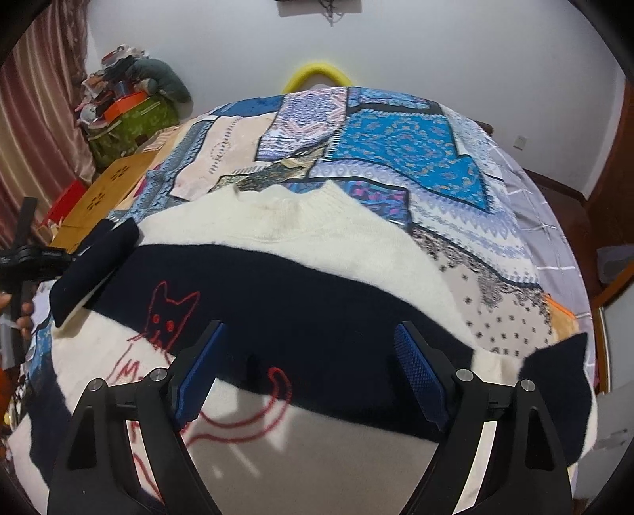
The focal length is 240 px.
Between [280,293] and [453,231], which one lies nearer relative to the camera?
[280,293]

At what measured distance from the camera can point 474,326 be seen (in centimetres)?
18.9

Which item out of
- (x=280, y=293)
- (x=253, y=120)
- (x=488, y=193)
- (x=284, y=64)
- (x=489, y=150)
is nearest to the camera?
(x=280, y=293)

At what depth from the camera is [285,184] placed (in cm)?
29.5

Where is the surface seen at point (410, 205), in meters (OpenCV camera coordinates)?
(0.111, -0.063, 0.248)

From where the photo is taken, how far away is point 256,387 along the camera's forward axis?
0.459 feet

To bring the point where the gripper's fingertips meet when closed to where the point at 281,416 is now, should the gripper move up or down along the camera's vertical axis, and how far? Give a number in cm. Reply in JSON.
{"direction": "down", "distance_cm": 5.7}

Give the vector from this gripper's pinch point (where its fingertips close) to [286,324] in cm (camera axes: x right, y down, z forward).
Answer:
(-1.6, 0.5, 3.2)

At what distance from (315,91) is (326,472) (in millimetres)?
694

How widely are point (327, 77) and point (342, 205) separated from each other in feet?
4.124

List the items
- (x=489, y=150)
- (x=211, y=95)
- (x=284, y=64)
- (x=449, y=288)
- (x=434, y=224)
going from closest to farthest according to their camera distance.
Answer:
1. (x=449, y=288)
2. (x=434, y=224)
3. (x=489, y=150)
4. (x=284, y=64)
5. (x=211, y=95)

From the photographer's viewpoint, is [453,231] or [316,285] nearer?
[316,285]

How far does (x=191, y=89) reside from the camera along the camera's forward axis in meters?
1.162

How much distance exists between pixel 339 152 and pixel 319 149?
2.49 inches

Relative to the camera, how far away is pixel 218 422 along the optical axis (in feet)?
0.396

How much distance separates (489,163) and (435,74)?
3.257ft

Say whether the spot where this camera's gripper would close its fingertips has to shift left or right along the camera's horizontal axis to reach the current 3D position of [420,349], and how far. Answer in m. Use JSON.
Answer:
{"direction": "right", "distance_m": 0.042}

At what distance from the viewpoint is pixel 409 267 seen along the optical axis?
0.179m

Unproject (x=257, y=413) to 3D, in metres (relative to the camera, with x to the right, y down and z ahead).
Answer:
(-0.032, 0.093, 0.129)

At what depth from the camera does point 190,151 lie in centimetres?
49.9

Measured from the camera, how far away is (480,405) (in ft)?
0.165

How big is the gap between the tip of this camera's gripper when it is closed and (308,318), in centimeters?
3.3

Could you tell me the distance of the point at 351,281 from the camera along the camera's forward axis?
17.4 cm

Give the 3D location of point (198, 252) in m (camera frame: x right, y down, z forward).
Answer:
(-0.100, -0.009, 0.206)

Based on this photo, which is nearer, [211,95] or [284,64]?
[284,64]

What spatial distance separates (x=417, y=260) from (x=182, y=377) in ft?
0.581

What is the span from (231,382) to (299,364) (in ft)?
0.155
